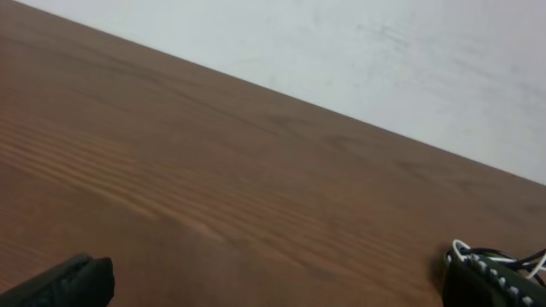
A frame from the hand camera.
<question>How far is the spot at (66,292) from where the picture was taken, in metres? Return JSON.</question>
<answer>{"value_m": 0.084}</answer>
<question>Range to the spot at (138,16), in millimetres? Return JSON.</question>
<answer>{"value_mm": 574}</answer>
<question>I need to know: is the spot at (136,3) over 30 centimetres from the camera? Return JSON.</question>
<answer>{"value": true}</answer>
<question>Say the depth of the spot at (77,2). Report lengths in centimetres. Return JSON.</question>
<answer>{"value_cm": 57.8}</answer>
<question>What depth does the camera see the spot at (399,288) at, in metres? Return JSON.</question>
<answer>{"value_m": 0.334}</answer>
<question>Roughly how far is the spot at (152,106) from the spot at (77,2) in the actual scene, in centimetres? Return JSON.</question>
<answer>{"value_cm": 26.4}</answer>
